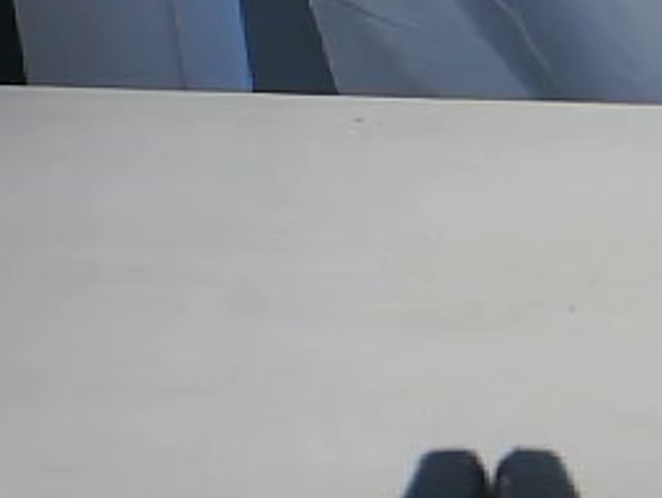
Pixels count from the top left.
Operator: Which one is more in the foreground, pixel <88, 352> or pixel <297, 481>?
Robot: pixel <297, 481>
Operator: For this image, determine the depth of pixel <606, 6>.
Robot: 84.4 cm
Operator: in the picture how much farther away pixel <184, 300> is than pixel <14, 481>
Robot: 9.1 cm
Operator: Quick check: how far is pixel <297, 481> from pixel <88, 352>?
Robot: 12.2 cm
Operator: Depth of pixel <235, 52> from the viewer?
Robot: 111.9 cm
Operator: Distance of pixel <222, 58> from the lens?
Robot: 113.0 cm
Operator: Estimate how far pixel <14, 481> lies from pixel <184, 300> in the physical scene.
Robot: 11.6 cm
